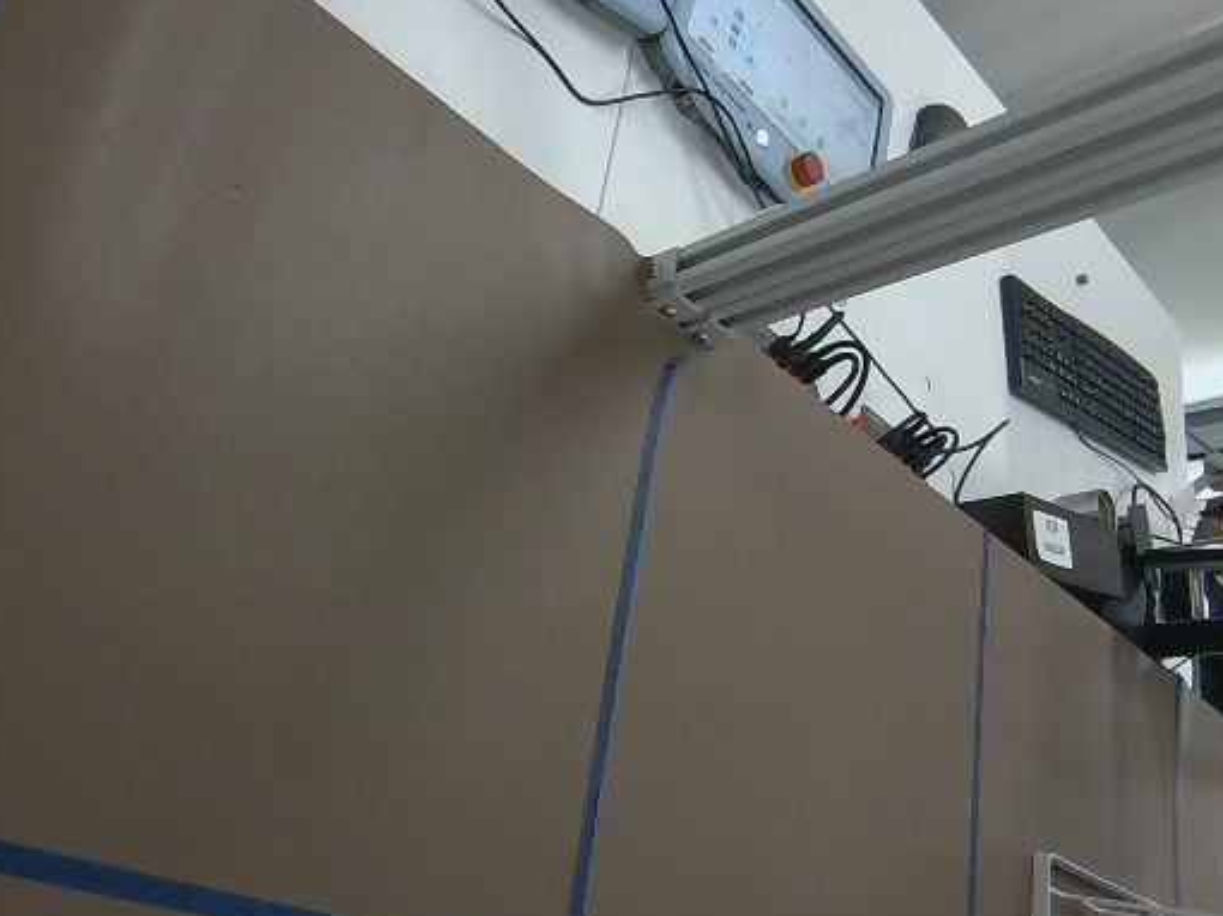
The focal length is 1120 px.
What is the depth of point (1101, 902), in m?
0.928
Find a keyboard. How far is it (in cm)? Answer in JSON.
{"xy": [1080, 370], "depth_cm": 138.9}
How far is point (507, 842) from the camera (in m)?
0.524
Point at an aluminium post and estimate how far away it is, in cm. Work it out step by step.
Location: (996, 178)
Edge pixels: (981, 124), (1026, 237)
Apparent span = √((1026 - 981)² + (237 - 124)²) = 122 px
Actual span ≈ 6.1 cm
Distance = focal length · actual span / apparent span = 1120 · 6.1 / 122 = 56.0 cm
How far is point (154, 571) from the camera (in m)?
0.431
